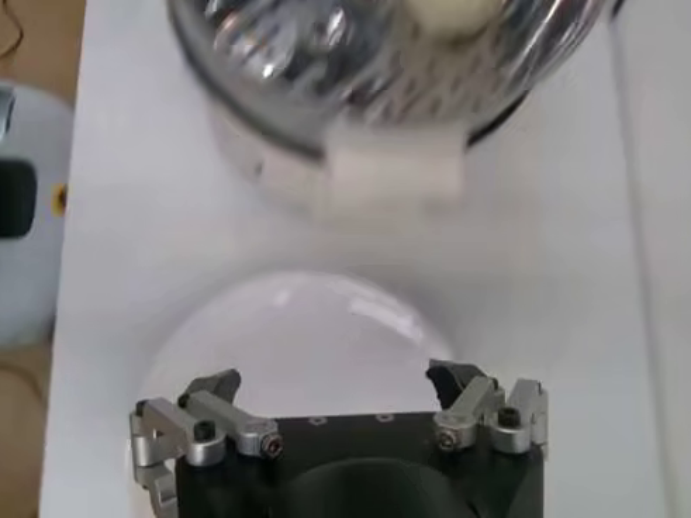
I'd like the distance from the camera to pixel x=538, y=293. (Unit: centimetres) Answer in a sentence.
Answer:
The camera sees pixel x=538, y=293 at a depth of 50.1 centimetres.
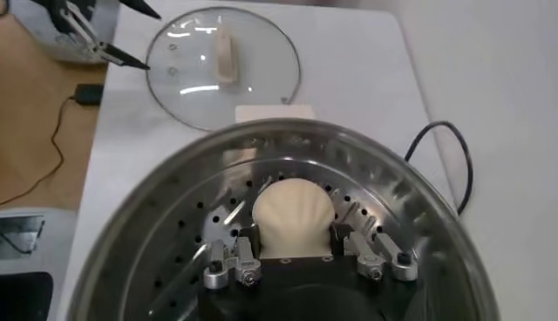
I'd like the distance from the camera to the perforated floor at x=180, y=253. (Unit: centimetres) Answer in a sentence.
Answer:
The camera sees the perforated floor at x=180, y=253 at a depth of 26.7 centimetres.
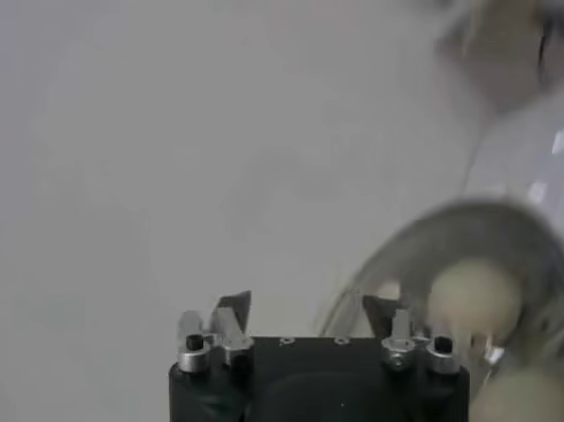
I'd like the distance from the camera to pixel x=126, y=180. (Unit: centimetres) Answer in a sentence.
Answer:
The camera sees pixel x=126, y=180 at a depth of 54.4 centimetres.
